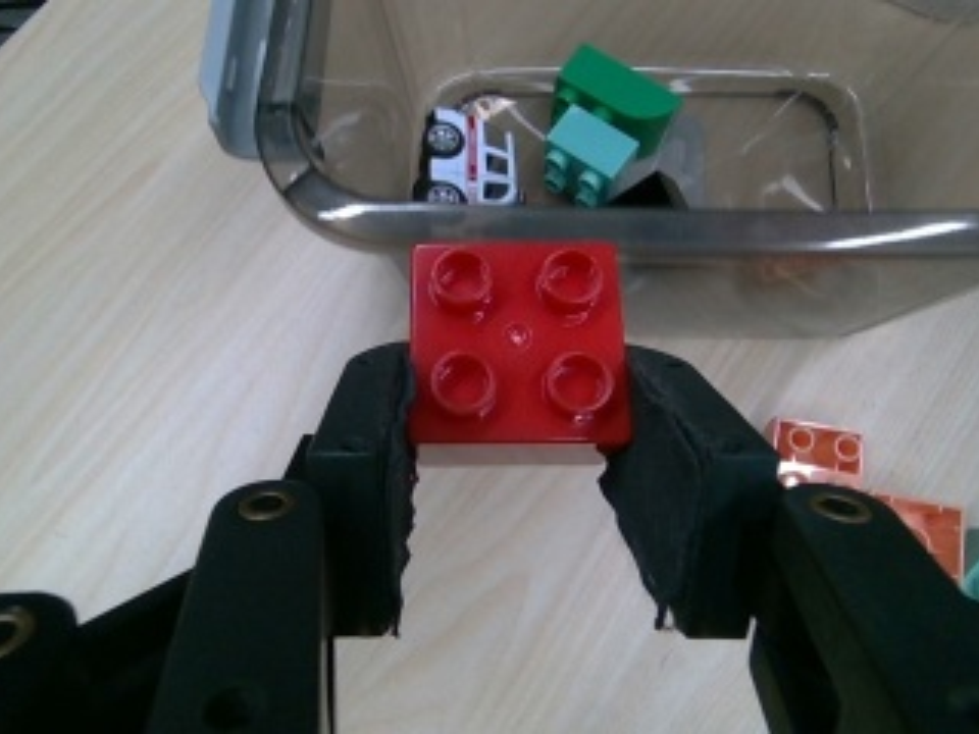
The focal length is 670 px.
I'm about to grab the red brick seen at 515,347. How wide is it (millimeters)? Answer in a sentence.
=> Measured across, the red brick seen at 515,347 comes to 32 mm.
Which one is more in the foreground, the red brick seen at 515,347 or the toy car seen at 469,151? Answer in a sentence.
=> Of the red brick seen at 515,347 and the toy car seen at 469,151, the shallower in depth is the red brick.
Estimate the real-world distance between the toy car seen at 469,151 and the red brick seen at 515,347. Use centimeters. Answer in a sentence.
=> The estimated distance from the red brick seen at 515,347 to the toy car seen at 469,151 is 17.3 cm.
